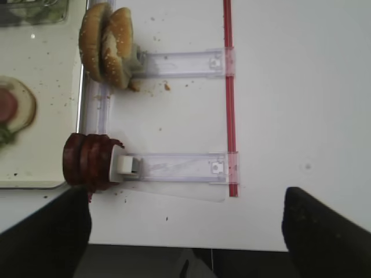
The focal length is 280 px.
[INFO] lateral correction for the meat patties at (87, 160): Left
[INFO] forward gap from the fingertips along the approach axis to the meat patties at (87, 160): 15.8 centimeters
